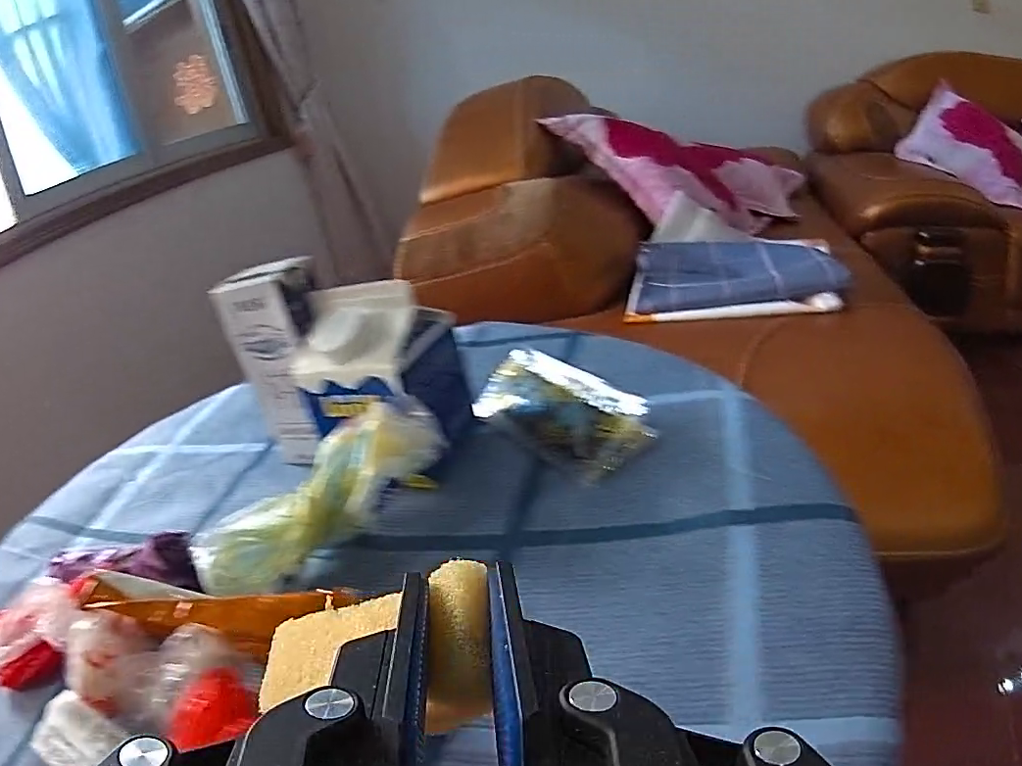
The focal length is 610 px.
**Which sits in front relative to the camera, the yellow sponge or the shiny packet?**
The yellow sponge

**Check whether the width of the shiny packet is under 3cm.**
No

